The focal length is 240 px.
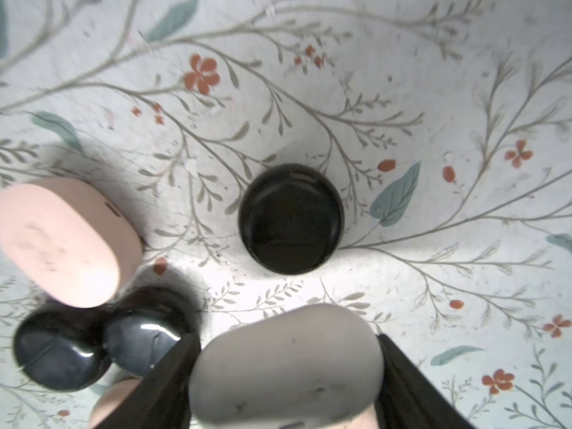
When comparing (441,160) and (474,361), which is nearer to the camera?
(441,160)

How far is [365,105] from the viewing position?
11.1cm

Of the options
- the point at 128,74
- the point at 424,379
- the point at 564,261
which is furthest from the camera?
the point at 564,261

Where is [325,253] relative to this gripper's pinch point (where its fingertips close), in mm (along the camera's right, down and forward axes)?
(17, -32, 14)

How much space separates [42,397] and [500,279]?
0.967ft

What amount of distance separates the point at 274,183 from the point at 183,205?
5.3cm

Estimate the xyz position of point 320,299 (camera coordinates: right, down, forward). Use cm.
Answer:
(2.0, 4.6, 13.9)

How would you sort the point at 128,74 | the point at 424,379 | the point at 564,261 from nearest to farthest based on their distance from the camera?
the point at 424,379, the point at 128,74, the point at 564,261

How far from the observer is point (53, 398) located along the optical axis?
0.163m

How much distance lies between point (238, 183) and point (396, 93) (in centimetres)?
8.5

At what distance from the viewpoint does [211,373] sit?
0.074 meters

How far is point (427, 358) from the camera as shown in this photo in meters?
0.150

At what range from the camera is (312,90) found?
0.360 ft

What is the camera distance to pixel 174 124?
114mm

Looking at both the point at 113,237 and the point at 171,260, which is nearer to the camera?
the point at 113,237

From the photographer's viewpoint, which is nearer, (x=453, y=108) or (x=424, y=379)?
(x=424, y=379)

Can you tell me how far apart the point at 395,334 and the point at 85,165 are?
0.190 m

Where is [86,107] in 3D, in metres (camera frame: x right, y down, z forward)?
(-0.094, -0.047, 0.112)

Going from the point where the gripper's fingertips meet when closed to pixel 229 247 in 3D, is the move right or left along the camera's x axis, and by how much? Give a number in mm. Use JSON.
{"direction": "left", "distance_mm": 32}

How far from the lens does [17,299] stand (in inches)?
5.59

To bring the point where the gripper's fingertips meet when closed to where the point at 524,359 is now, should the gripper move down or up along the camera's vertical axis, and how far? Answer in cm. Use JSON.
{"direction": "down", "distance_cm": 3.4}

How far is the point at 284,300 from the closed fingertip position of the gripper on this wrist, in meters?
0.044

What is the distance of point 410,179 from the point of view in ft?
0.394

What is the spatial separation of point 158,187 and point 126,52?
57 mm

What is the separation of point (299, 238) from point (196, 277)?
0.220 ft

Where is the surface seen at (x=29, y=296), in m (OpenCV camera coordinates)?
(-0.150, 0.045, 0.142)

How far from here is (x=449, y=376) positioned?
0.154m
